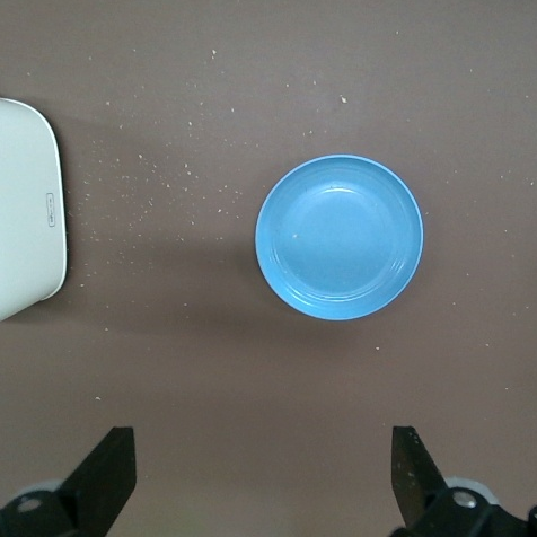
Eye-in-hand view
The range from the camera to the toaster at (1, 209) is 40 centimetres.
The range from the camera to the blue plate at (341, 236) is 53 centimetres.
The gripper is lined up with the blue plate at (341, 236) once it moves 7 centimetres right and 7 centimetres up.
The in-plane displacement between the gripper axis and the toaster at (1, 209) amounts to 26 centimetres left and 10 centimetres up.
